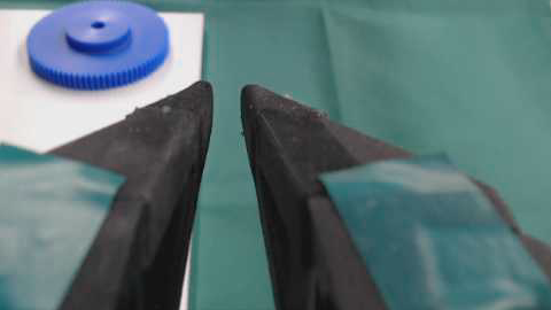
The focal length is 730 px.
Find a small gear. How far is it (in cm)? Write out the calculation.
Position in the image: (98, 44)
Edges: (26, 45), (168, 45)
Size in pixels = 168 − 26 = 142 px
Physical size ≈ 12.2 cm
Depth = focal length × physical size ÷ size in pixels = 730 × 12.2 ÷ 142 = 62.7 cm
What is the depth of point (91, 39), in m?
0.62
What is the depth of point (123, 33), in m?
0.62
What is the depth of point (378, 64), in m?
0.65
